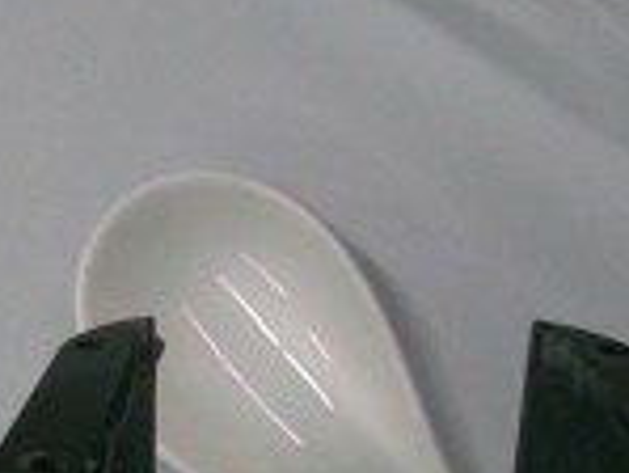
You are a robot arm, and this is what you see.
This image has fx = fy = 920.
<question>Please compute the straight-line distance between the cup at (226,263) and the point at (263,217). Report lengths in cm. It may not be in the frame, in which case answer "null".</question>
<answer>null</answer>
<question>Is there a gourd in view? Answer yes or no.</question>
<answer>No</answer>
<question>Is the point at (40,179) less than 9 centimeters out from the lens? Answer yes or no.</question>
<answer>No</answer>
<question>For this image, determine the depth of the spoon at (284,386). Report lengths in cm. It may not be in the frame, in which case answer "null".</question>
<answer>13.9 centimeters</answer>
